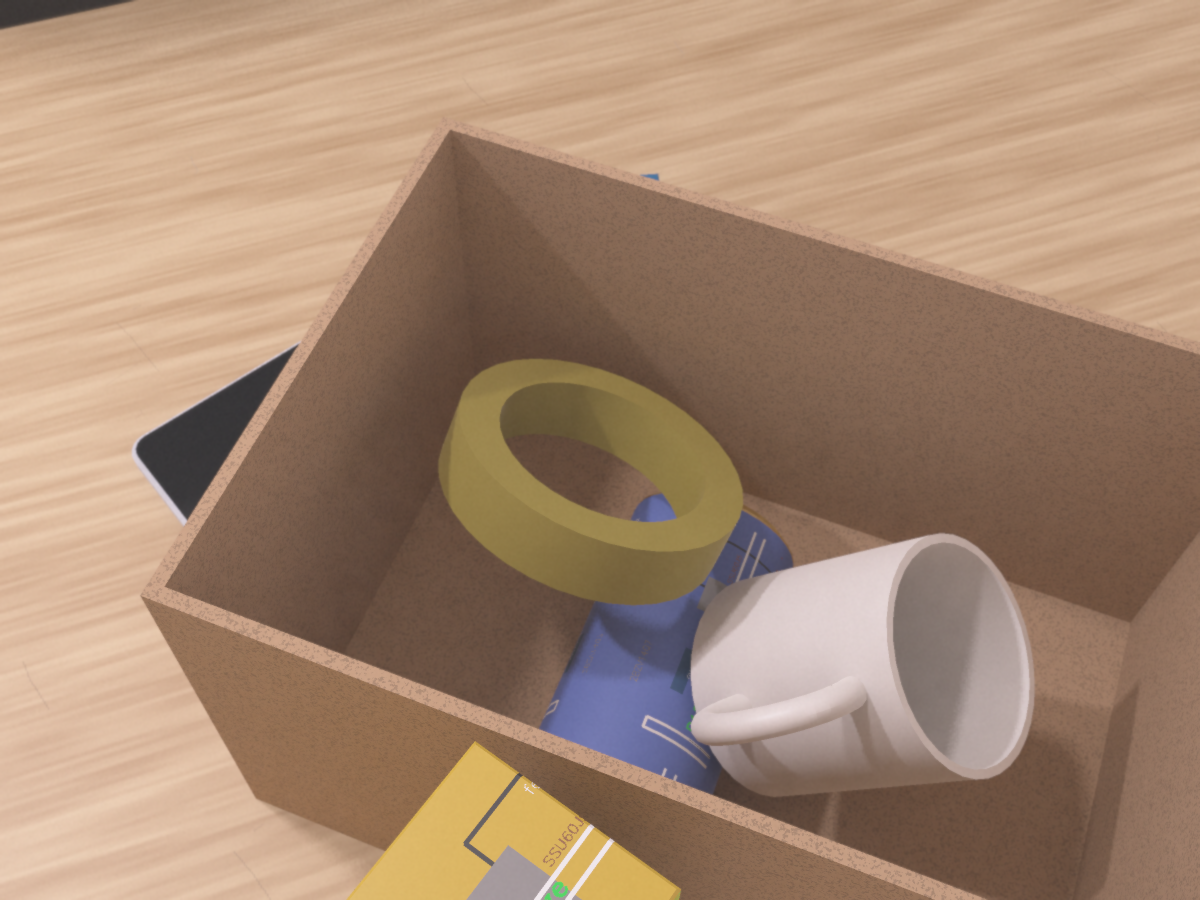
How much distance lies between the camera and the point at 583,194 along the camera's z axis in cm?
49.4

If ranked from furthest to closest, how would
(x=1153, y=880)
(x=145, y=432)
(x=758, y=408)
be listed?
(x=145, y=432), (x=758, y=408), (x=1153, y=880)

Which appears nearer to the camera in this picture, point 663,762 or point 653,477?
point 663,762

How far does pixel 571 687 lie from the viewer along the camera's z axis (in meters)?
0.502

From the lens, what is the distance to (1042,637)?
1.889ft

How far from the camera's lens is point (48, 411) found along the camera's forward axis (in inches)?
24.84

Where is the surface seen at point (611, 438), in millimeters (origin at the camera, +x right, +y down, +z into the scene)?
(4, -4, 533)

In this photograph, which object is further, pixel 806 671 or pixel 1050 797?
pixel 1050 797

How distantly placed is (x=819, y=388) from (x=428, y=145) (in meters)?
0.168

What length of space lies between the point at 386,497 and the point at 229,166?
246 mm

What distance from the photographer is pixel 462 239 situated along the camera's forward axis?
0.540m

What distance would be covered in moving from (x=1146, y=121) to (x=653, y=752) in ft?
1.507

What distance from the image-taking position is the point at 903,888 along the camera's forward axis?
0.355 metres

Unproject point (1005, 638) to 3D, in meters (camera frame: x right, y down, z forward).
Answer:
(0.138, 0.064, 0.483)

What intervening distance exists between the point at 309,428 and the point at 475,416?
56 millimetres

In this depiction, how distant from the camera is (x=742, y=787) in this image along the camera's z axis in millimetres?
540

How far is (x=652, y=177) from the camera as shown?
2.113 ft
